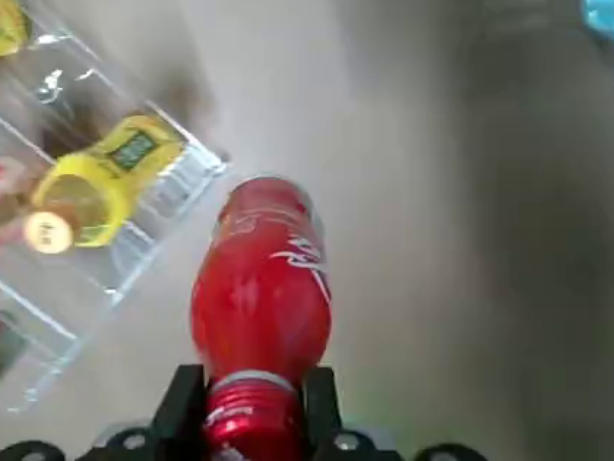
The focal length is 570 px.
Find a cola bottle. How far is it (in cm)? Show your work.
Location: (260, 286)
Edge pixels: (195, 344), (325, 344)
Span in the image = 325 - 195 = 130 px
Physical span ≈ 4.1 cm
Distance = focal length * physical span / span in the image = 570 * 4.1 / 130 = 18.0 cm
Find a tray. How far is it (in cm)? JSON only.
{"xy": [127, 277], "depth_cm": 60.8}
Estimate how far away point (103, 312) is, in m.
0.63
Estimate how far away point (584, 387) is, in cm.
62.3
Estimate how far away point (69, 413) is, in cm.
68.8
